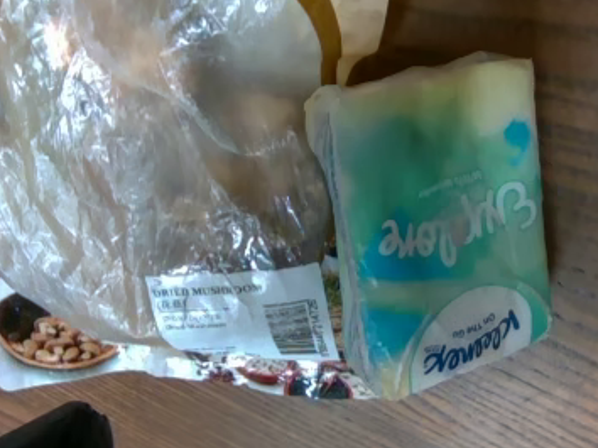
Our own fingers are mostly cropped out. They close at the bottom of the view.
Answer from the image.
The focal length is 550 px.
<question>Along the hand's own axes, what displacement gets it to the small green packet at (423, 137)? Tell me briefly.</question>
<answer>Travel 1.2cm right, 4.0cm up and 4.4cm forward.</answer>
